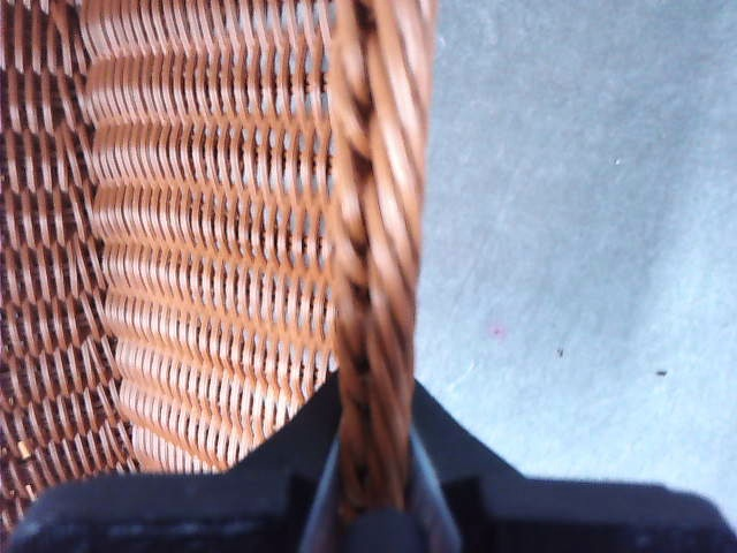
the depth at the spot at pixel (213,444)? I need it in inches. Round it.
Maybe 8 inches.
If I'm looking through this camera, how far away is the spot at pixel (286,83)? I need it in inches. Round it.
About 7 inches.
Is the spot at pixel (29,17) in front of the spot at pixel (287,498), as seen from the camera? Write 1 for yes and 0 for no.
0
